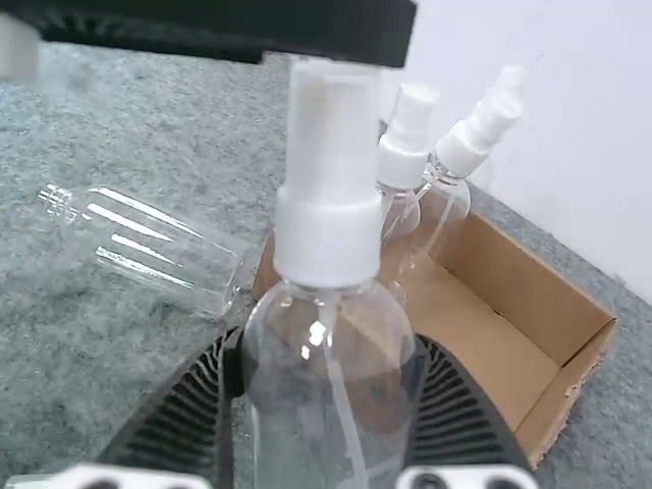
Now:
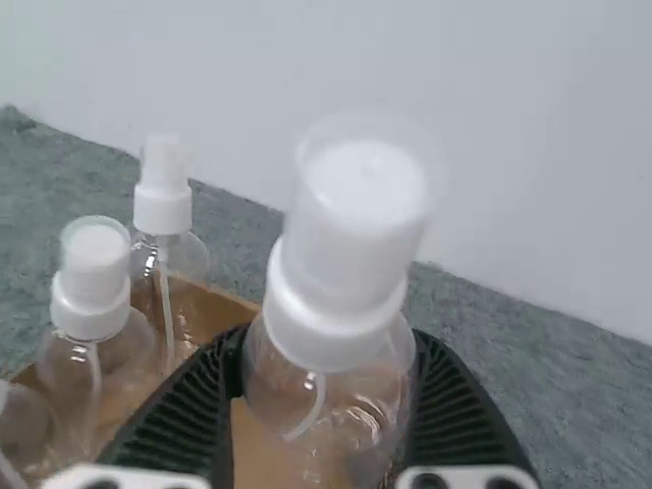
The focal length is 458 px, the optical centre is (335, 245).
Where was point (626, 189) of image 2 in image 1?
out of view
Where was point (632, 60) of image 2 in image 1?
out of view
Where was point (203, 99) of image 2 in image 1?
[457, 86]
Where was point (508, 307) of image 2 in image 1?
out of view
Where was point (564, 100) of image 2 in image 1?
out of view
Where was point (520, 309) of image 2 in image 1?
out of view
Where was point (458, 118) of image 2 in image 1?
out of view
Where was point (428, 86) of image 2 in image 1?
out of view
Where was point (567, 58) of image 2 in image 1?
out of view
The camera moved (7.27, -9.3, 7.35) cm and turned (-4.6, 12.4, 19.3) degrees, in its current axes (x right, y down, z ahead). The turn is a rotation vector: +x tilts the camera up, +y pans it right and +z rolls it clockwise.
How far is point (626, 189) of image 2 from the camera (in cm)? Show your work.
Match in image 1: out of view, so can't triangulate
Depth ≈ 33.5 cm
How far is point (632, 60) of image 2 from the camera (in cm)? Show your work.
Match in image 1: out of view, so can't triangulate
Depth ≈ 29.4 cm
